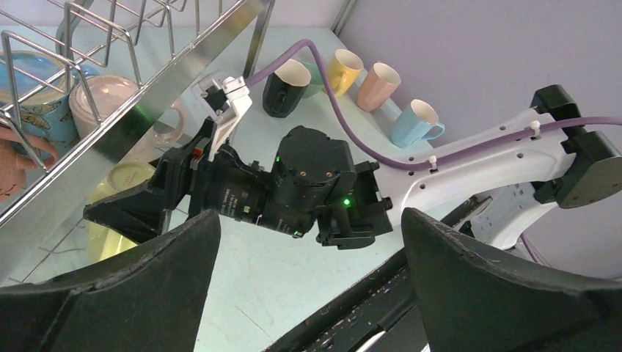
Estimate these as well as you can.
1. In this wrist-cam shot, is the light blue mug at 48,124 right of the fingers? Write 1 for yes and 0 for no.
0
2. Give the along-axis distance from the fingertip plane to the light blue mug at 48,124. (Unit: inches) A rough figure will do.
8 in from the fingertips.
